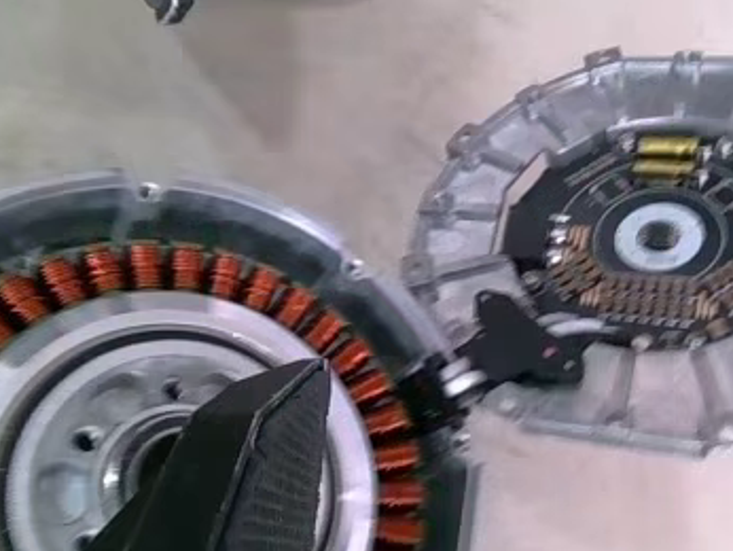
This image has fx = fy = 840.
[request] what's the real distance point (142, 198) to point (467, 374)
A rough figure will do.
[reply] 2 inches
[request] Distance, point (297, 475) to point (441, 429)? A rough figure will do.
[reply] 2 inches
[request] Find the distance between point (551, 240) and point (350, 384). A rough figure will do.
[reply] 2 inches
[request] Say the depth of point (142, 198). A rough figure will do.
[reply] 5 inches
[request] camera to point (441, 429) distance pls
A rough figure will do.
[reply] 5 inches
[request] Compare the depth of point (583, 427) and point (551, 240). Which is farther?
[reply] Point (551, 240)
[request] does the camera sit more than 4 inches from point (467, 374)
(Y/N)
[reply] Y
